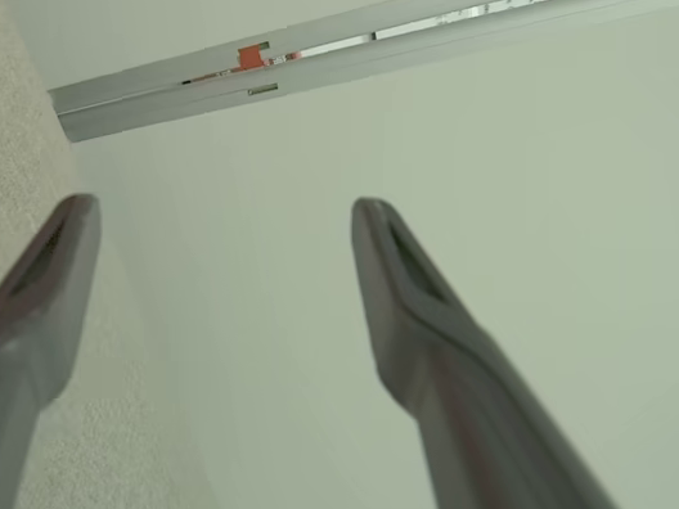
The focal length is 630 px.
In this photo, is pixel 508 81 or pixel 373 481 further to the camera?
pixel 373 481

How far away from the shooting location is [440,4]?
69.5 cm

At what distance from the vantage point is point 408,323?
86 mm

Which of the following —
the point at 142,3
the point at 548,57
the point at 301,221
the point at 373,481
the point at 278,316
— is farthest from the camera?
the point at 373,481

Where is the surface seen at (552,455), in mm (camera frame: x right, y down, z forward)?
(21, 20, 72)

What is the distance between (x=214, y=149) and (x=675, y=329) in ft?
2.289

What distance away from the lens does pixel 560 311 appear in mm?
956

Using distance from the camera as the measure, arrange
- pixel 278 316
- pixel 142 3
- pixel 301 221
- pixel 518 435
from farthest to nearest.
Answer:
pixel 278 316, pixel 301 221, pixel 142 3, pixel 518 435

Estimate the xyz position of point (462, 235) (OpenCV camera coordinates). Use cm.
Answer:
(15.6, -2.7, 86.6)

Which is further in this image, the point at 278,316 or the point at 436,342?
the point at 278,316

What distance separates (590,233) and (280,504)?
668 millimetres

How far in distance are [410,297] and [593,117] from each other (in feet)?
2.555

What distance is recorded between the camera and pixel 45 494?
28.6cm

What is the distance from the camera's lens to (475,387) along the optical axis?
0.257 feet

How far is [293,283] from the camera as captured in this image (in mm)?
878

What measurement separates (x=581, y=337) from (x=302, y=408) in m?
0.412

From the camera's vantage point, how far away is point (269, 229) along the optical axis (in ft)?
2.705

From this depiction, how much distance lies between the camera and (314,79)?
72.1 centimetres

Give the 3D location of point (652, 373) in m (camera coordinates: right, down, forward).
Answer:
(0.448, 0.168, 1.042)

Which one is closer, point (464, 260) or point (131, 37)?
point (131, 37)

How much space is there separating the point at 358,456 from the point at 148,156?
61.4 cm

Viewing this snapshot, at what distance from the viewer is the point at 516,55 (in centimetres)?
73.9

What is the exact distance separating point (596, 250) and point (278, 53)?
49.5 cm
